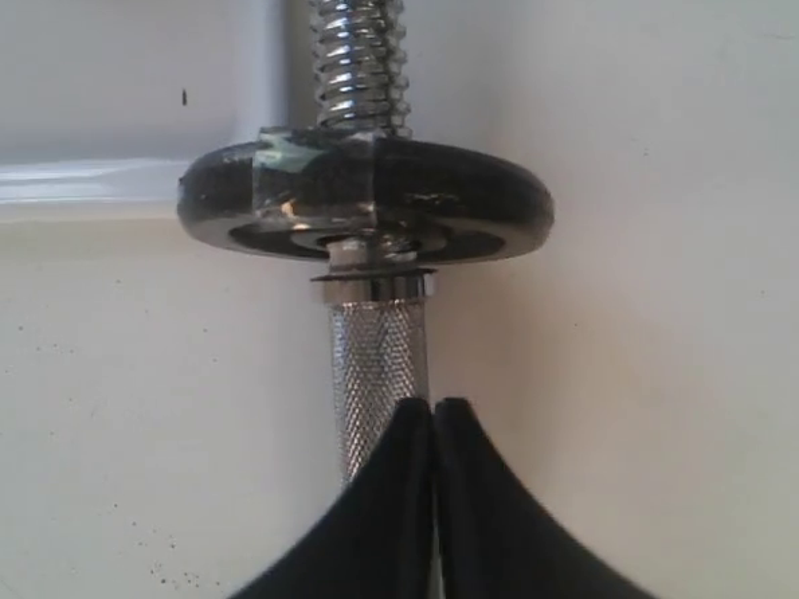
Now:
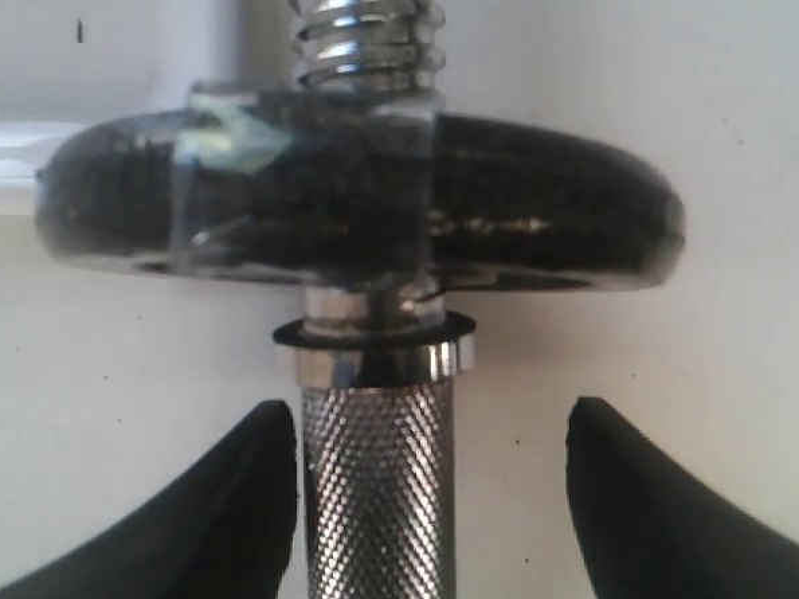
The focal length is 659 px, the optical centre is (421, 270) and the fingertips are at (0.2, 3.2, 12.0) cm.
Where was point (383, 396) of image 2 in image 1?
[375, 310]
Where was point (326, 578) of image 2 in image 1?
[347, 424]
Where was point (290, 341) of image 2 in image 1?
[320, 279]
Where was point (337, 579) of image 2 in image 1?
[352, 423]
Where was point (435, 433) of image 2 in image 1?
[409, 335]
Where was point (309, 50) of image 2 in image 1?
[326, 106]
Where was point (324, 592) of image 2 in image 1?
[344, 436]
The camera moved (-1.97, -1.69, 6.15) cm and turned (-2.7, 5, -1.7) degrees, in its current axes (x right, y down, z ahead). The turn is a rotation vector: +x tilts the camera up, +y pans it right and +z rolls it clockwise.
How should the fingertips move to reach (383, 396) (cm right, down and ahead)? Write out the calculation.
In image 1: (375, 310)
Lens distortion: small
Without the rotation = (375, 310) rotated by (2.7, -5, 1.7) degrees = (316, 277)
Disparity in y = 277 - 396 = -119 px
Pixels from centre = 277 - 270 = 7 px
Depth = (focal length * move down - pixels from centre * move ahead) / disparity = (659 * (-1.69) - 7 * 6.15) / (-119) = (-1113.71 - 43.05) / (-119) = -1156.76 / (-119) = 9.7 cm
Right of the camera = (x - centre x) * depth / focal length = (383 - 421) * 9.7 / 659 = -0.6 cm
Down from the camera = (y - centre y) * depth / focal length = (396 - 270) * 9.7 / 659 = 1.9 cm
Offset = (right, down, depth) - fingertips = (-0.6, 1.9, 9.7) - (0.2, 3.2, 12.0) = (-0.8, -1.3, -2.3) cm
Between the fingers? no
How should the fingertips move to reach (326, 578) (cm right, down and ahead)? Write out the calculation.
In image 1: (347, 424)
Lens distortion: small
Without the rotation = (347, 424) rotated by (2.7, -5, 1.7) degrees = (285, 390)
Disparity in y = 390 - 578 = -188 px
Pixels from centre = 390 - 270 = 120 px
Depth = (focal length * move down - pixels from centre * move ahead) / disparity = (659 * (-1.69) - 120 * 6.15) / (-188) = (-1113.71 - 738) / (-188) = -1851.71 / (-188) = 9.8 cm
Right of the camera = (x - centre x) * depth / focal length = (326 - 421) * 9.8 / 659 = -1.4 cm
Down from the camera = (y - centre y) * depth / focal length = (578 - 270) * 9.8 / 659 = 4.6 cm
Offset = (right, down, depth) - fingertips = (-1.4, 4.6, 9.8) - (0.2, 3.2, 12.0) = (-1.6, 1.4, -2.2) cm
Between the fingers? yes
